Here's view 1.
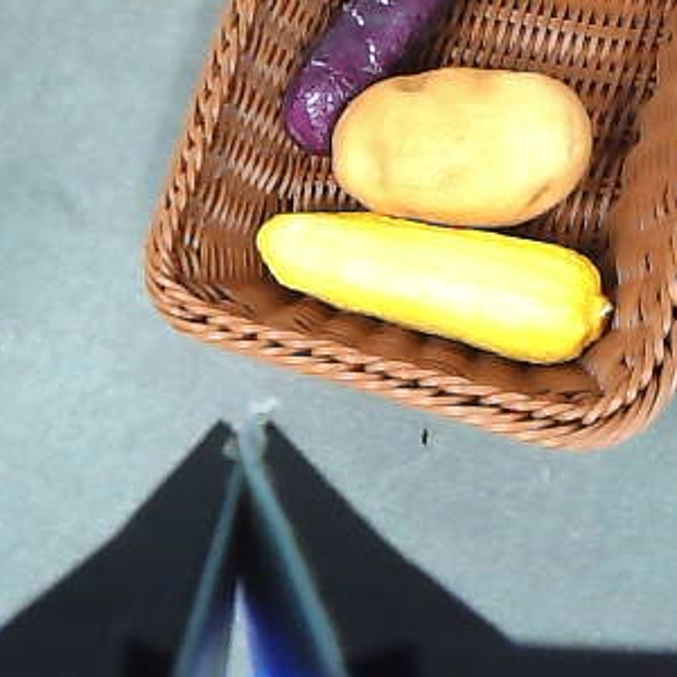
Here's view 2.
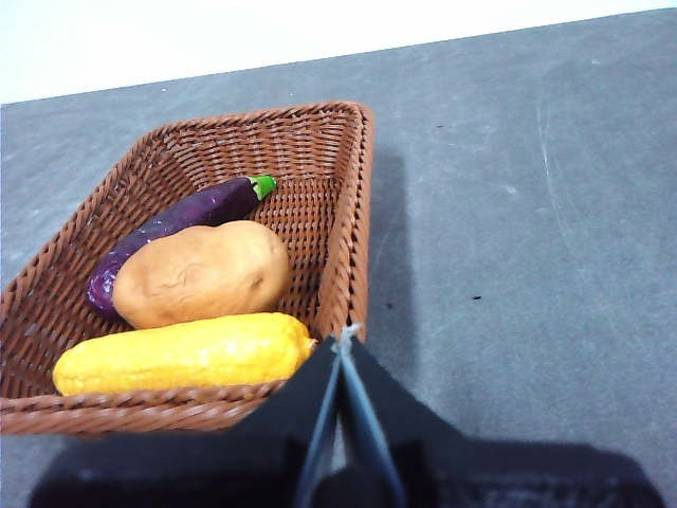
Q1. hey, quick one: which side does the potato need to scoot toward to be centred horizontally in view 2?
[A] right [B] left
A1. A

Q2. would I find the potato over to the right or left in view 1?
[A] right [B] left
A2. A

